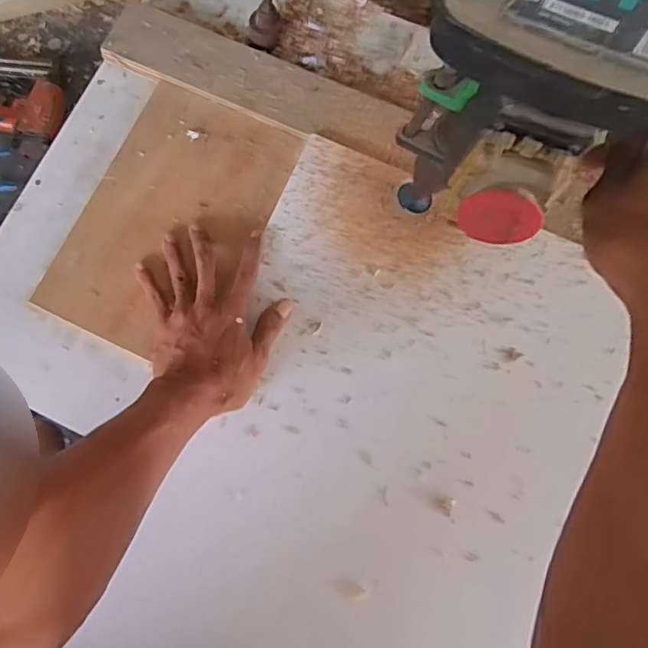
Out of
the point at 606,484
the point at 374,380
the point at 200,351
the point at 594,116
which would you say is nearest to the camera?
the point at 594,116

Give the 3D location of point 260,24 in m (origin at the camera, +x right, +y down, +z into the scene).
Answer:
(-0.070, -0.319, 0.570)

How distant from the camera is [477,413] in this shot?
1.781 feet

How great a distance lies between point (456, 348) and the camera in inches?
21.70

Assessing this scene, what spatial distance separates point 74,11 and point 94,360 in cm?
63.7

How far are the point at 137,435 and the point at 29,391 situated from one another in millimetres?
197

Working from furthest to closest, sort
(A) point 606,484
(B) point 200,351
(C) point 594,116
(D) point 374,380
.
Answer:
(D) point 374,380
(B) point 200,351
(A) point 606,484
(C) point 594,116

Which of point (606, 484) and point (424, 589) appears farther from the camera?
point (424, 589)

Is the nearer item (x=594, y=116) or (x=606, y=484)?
(x=594, y=116)

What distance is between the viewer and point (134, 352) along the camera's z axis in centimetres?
52.0

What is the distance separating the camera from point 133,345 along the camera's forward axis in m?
0.521

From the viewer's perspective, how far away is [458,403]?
54.1 centimetres

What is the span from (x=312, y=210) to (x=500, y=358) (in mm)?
218

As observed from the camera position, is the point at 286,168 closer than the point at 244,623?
No

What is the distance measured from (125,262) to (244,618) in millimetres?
325

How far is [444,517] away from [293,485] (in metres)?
0.127

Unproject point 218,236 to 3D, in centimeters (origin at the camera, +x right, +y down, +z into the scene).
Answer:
(-11.0, -9.0, 55.0)

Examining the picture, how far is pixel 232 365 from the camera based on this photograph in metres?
0.472

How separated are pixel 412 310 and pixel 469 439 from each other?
0.121 metres

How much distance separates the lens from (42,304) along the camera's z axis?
0.501 m

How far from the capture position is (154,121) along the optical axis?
55.9 centimetres

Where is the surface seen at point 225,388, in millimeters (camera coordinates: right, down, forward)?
(-87, 52, 472)

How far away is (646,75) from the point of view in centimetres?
25.7
